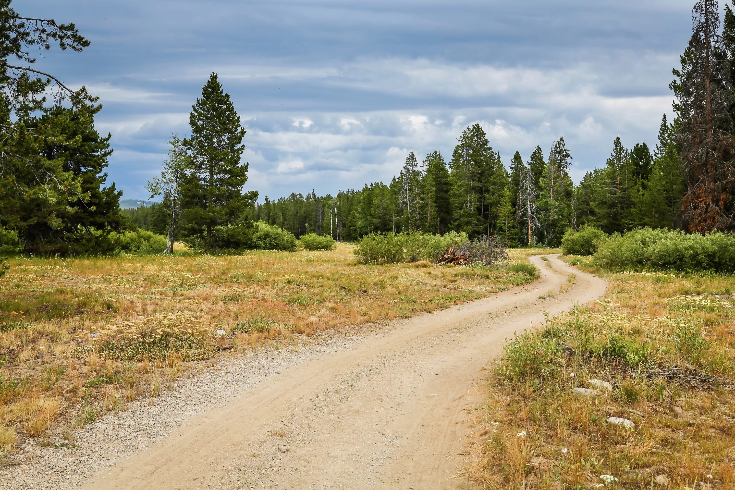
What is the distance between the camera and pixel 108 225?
28.9 metres

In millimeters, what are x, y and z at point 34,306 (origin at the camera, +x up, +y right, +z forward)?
(-1741, -9484, 11289)

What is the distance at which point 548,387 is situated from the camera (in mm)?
6215

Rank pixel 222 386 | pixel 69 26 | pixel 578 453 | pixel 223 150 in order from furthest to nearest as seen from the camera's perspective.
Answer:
pixel 223 150, pixel 69 26, pixel 222 386, pixel 578 453

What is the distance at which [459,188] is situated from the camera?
66000mm

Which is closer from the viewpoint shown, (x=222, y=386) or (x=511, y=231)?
(x=222, y=386)

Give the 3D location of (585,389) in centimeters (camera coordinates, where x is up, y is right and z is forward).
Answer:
(-218, 328, 597)

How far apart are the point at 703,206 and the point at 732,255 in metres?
8.24

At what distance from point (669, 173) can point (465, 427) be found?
50802 mm

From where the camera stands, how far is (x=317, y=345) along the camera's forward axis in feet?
31.4

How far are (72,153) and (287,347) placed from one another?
2706 cm

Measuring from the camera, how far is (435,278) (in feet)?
69.8

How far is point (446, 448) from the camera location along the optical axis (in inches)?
194

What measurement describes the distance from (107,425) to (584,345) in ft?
26.7

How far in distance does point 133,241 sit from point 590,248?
4726 centimetres

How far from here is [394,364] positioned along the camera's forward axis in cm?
818

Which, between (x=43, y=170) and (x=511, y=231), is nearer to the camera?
(x=43, y=170)

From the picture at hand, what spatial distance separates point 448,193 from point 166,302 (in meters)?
62.9

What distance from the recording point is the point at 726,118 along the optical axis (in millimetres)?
25453

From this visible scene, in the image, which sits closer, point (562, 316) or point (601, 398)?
point (601, 398)

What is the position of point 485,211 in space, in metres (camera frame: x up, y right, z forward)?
(5.87, 20.67, 69.62)

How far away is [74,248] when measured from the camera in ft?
86.6

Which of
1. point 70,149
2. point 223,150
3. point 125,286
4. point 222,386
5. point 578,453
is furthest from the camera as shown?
point 223,150
